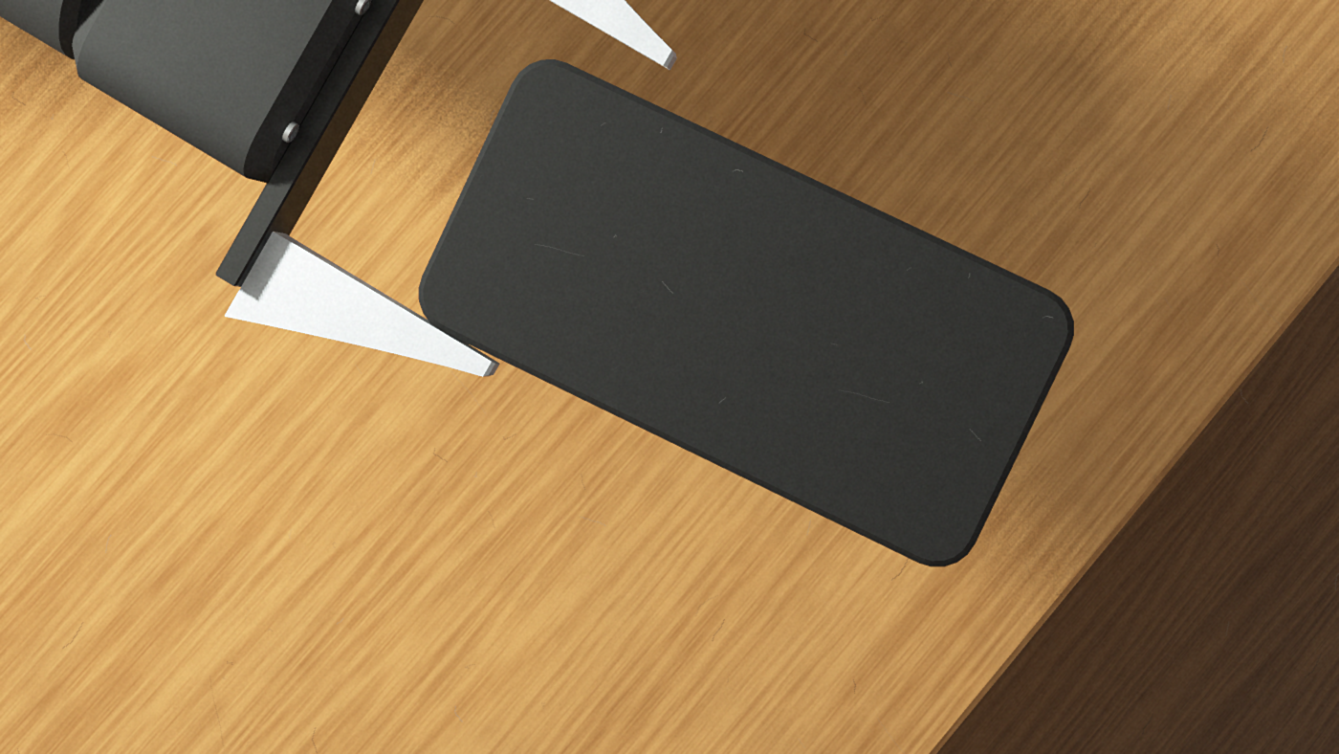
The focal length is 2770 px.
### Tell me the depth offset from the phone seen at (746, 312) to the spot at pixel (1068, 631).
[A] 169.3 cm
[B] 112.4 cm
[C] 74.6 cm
B

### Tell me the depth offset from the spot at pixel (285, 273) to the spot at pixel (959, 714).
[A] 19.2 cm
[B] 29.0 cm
B

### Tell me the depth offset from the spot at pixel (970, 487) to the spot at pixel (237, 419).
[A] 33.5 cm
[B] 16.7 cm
A

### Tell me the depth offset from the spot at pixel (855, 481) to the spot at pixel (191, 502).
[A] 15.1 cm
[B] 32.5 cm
B

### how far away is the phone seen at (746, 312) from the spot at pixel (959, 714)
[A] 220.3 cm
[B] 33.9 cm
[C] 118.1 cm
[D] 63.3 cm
B

